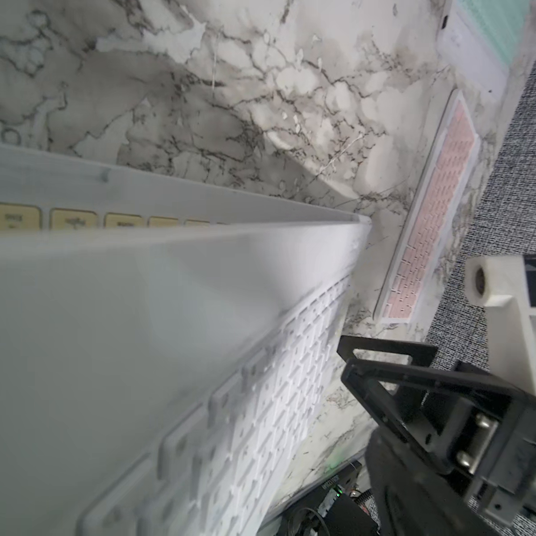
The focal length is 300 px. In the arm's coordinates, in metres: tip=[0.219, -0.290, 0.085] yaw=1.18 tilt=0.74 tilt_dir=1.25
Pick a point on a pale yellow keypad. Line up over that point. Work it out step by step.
Pale yellow keypad: pixel (64, 218)
Where the gripper would land: (129, 337)
Offset right in the image ≈ -0.018 m
Offset up in the image ≈ 0.059 m
Image right, in the arm's axes = (cos(yaw), sin(yaw)) = (cos(1.18), sin(1.18)) = (0.381, 0.925)
Image up, in the arm's axes = (-sin(yaw), cos(yaw)) = (-0.925, 0.381)
Move = offset right × image right + offset up × image up = -0.018 × (0.381, 0.925) + 0.059 × (-0.925, 0.381) = (-0.061, 0.006) m
New position = tip + move = (0.219, -0.290) + (-0.061, 0.006) = (0.158, -0.284) m
Distance to move = √((-0.061)² + 0.006²) = 0.061 m
Lined up already (within 0.02 m)? 0.061 ≥ 0.02, so no
